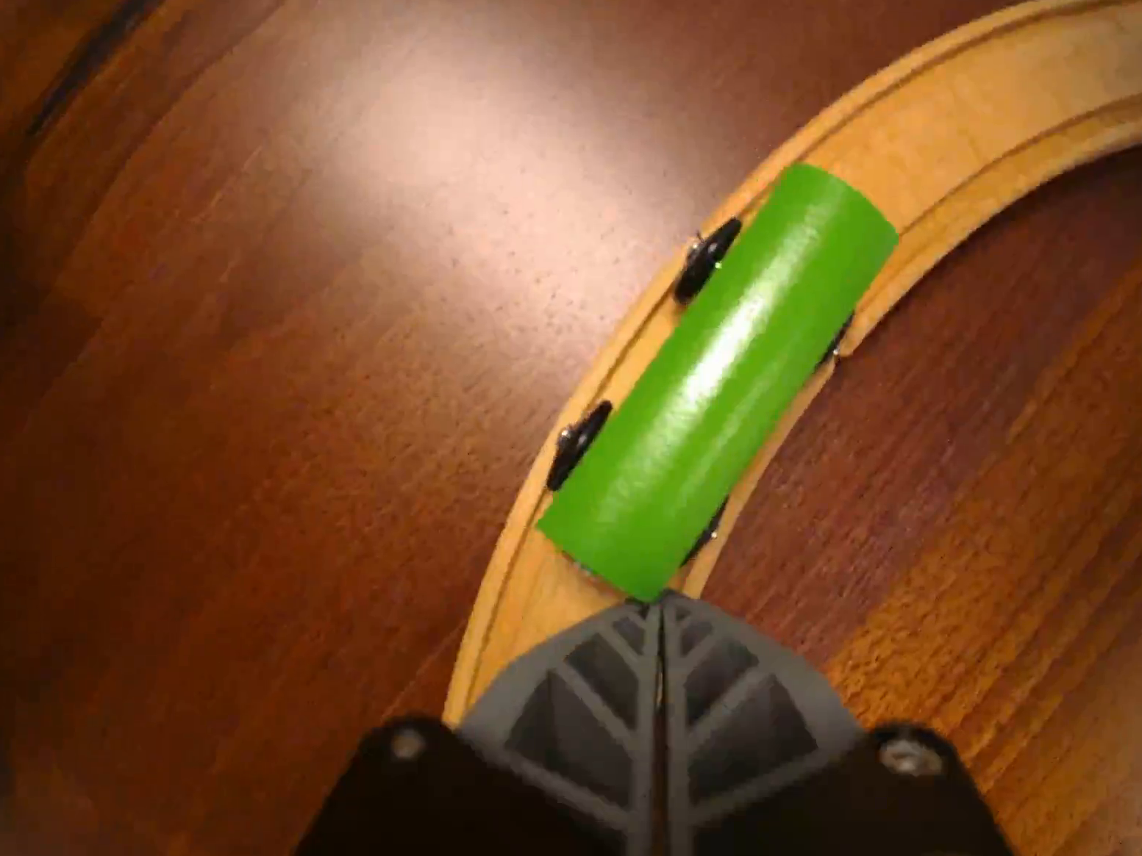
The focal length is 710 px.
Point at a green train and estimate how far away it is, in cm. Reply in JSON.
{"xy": [640, 477], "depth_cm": 11.7}
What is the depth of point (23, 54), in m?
0.14
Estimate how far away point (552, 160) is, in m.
0.15
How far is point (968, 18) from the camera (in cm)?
16.4
